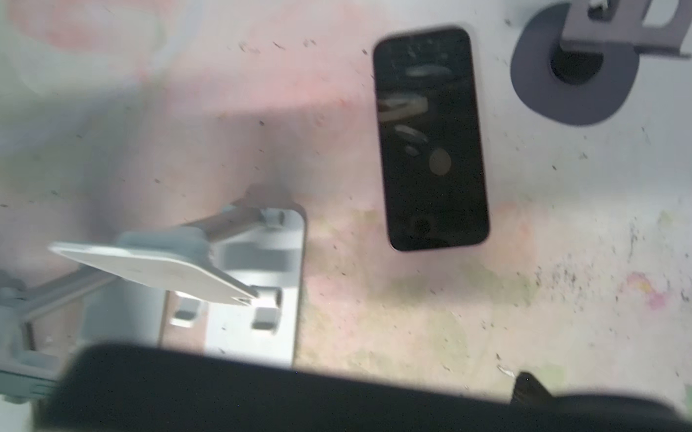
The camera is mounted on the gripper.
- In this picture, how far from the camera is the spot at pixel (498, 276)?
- 21.9 cm
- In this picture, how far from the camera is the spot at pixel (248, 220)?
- 21.9 cm
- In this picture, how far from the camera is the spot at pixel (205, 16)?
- 28.4 cm
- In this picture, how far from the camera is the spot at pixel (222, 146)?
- 27.3 cm
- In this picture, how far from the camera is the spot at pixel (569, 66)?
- 21.1 cm
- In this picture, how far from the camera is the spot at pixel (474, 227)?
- 21.8 cm
